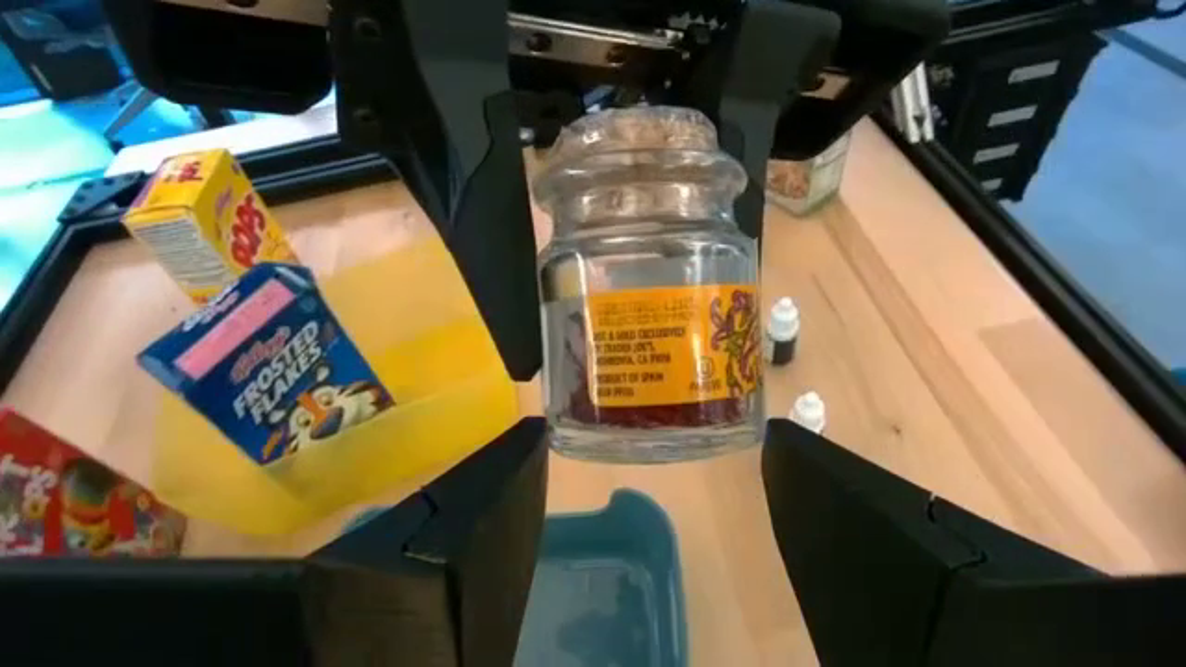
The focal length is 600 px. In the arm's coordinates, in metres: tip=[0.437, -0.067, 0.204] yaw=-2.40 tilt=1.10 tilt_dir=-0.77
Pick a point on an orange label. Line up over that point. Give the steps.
Orange label: at (673, 334)
Going straight down, the gripper lands at: (653, 443)
Offset right in the picture ≈ 0.005 m
Offset up in the picture ≈ 0.002 m
Picture right, in the arm's axes = (cos(yaw), sin(yaw)) = (cos(-2.40), sin(-2.40)) = (-0.737, -0.675)
Picture up, in the arm's axes = (-sin(yaw), cos(yaw)) = (0.675, -0.737)
Move = offset right * picture right + offset up * picture up = 0.005 * (-0.737, -0.675) + 0.002 * (0.675, -0.737) = (-0.002, -0.005) m
Goal = tip + move = (0.437, -0.067) + (-0.002, -0.005) = (0.435, -0.072) m
Length of the move = sqrt((-0.002)^2 + (-0.005)^2) = 0.005 m
Already lined up (within 0.02 m)? 0.005 < 0.02, so yes
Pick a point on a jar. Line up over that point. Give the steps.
Jar: at (649, 258)
Going straight down, the gripper lands at: (653, 443)
Offset right in the picture ≈ 0.002 m
Offset up in the picture ≈ 0.011 m
Picture right, in the arm's axes = (cos(yaw), sin(yaw)) = (cos(-2.40), sin(-2.40)) = (-0.737, -0.675)
Picture up, in the arm's axes = (-sin(yaw), cos(yaw)) = (0.675, -0.737)
Move = offset right * picture right + offset up * picture up = 0.002 * (-0.737, -0.675) + 0.011 * (0.675, -0.737) = (0.006, -0.009) m
Goal = tip + move = (0.437, -0.067) + (0.006, -0.009) = (0.443, -0.076) m
Length of the move = sqrt(0.006^2 + (-0.009)^2) = 0.011 m
Already lined up (within 0.02 m)? 0.011 < 0.02, so yes
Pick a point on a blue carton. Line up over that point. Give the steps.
Blue carton: at (262, 362)
Going straight down, the gripper lands at: (653, 443)
Offset right in the picture ≈ -0.179 m
Offset up in the picture ≈ 0.121 m
Picture right, in the arm's axes = (cos(yaw), sin(yaw)) = (cos(-2.40), sin(-2.40)) = (-0.737, -0.675)
Picture up, in the arm's axes = (-sin(yaw), cos(yaw)) = (0.675, -0.737)
Move = offset right * picture right + offset up * picture up = -0.179 * (-0.737, -0.675) + 0.121 * (0.675, -0.737) = (0.214, 0.032) m
Goal = tip + move = (0.437, -0.067) + (0.214, 0.032) = (0.651, -0.035) m
Length of the move = sqrt(0.214^2 + 0.032^2) = 0.216 m
Already lined up (within 0.02 m)? 0.216 >= 0.02, so no
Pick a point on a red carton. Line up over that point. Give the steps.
Red carton: at (76, 510)
Going straight down, the gripper lands at: (653, 443)
Offset right in the picture ≈ -0.273 m
Offset up in the picture ≈ 0.071 m (as if seen from straight overhead; perspective puts the point's pixel below the landing spot)
Picture right, in the arm's axes = (cos(yaw), sin(yaw)) = (cos(-2.40), sin(-2.40)) = (-0.737, -0.675)
Picture up, in the arm's axes = (-sin(yaw), cos(yaw)) = (0.675, -0.737)
Move = offset right * picture right + offset up * picture up = -0.273 * (-0.737, -0.675) + 0.071 * (0.675, -0.737) = (0.249, 0.132) m
Goal = tip + move = (0.437, -0.067) + (0.249, 0.132) = (0.686, 0.065) m
Length of the move = sqrt(0.249^2 + 0.132^2) = 0.282 m
Already lined up (within 0.02 m)? 0.282 >= 0.02, so no
